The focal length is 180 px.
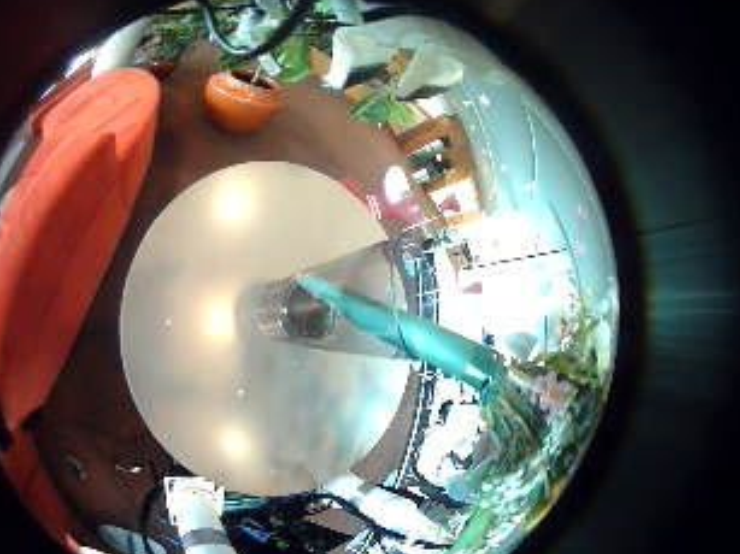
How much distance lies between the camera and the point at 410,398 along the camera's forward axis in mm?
2580

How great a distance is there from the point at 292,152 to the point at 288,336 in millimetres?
1941

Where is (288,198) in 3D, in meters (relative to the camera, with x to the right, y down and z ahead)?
(-0.176, -0.192, 0.384)

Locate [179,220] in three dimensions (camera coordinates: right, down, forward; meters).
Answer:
(-0.284, -0.112, 0.177)

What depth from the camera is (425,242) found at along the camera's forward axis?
397.9cm

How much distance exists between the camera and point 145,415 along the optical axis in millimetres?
61

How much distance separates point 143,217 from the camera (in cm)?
41.8

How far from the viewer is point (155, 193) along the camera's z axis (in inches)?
19.08

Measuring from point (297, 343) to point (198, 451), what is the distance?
0.840ft

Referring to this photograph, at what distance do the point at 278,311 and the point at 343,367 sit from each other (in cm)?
27.5

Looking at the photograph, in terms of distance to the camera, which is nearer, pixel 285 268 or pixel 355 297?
pixel 355 297

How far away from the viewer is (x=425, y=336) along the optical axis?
0.527 ft

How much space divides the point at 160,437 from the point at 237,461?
14.6 centimetres

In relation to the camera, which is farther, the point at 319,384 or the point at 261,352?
the point at 319,384

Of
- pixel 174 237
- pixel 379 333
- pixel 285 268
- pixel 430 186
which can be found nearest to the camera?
pixel 379 333

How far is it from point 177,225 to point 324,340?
29.4 cm

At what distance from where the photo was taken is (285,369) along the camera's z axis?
0.921 feet

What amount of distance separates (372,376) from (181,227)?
0.593 metres

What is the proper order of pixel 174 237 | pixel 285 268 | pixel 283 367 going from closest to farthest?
pixel 174 237, pixel 283 367, pixel 285 268

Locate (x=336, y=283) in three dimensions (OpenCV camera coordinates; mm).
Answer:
(-29, 5, 158)

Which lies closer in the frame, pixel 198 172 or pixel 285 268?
pixel 285 268

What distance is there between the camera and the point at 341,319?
15.0 centimetres

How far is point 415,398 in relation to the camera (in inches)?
105.65
